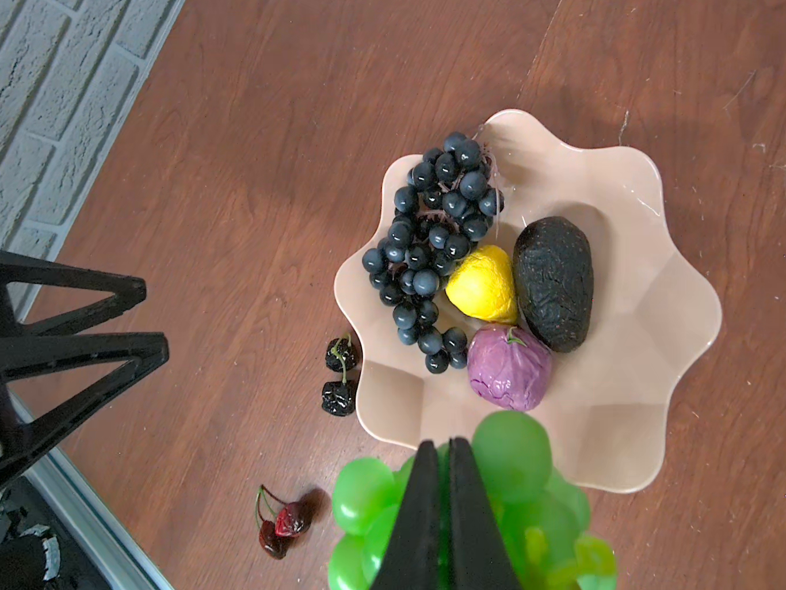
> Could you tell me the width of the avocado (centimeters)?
Approximately 5.2 centimetres.
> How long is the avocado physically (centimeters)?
Approximately 8.9 centimetres.
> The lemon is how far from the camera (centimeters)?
Approximately 27.9 centimetres.
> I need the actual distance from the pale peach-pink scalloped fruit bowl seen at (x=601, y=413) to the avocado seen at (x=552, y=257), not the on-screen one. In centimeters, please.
Approximately 10.2 centimetres.
